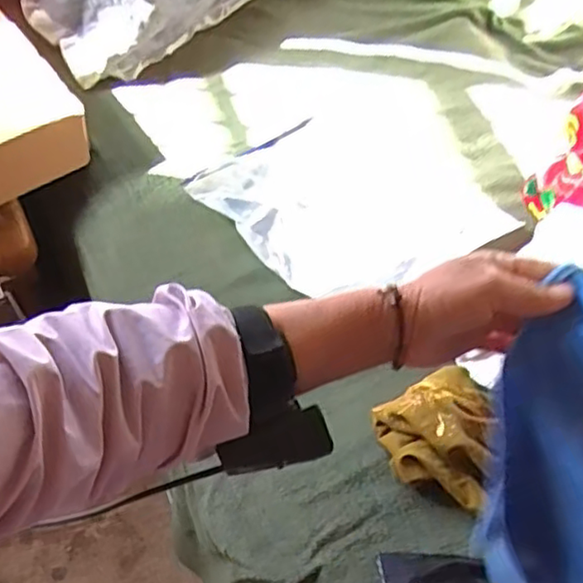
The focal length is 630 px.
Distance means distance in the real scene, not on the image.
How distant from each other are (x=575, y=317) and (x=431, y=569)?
1.408 feet

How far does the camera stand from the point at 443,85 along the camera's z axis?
123.7 centimetres

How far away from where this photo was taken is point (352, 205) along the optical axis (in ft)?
3.682

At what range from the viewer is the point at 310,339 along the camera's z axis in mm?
389

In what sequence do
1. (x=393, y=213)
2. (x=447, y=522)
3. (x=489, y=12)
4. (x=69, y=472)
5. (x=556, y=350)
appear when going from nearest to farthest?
(x=69, y=472)
(x=556, y=350)
(x=447, y=522)
(x=393, y=213)
(x=489, y=12)

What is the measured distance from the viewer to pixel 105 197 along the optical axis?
109.8cm

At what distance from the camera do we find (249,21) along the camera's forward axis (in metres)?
1.327

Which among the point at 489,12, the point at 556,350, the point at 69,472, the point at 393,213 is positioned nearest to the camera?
the point at 69,472

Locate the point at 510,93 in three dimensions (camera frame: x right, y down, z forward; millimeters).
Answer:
(338, -292, 1199)

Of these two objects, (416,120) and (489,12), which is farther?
(489,12)

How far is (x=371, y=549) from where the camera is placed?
2.498ft

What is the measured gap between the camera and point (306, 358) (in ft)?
1.284

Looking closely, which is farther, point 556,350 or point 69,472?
point 556,350

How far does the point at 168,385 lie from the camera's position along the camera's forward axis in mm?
334

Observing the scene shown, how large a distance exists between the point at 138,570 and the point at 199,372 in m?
1.032

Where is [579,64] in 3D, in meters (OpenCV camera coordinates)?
(0.462, -0.346, 1.271)

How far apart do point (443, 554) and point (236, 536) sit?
0.261 m

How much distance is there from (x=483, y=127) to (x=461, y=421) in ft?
1.894

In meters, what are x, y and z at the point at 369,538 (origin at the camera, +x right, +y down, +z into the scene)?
(0.100, 0.316, 0.770)

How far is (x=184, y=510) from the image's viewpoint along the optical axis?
92.6cm

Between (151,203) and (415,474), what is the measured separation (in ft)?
2.000

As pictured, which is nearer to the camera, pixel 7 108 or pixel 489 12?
pixel 7 108

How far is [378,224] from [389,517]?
0.499 m
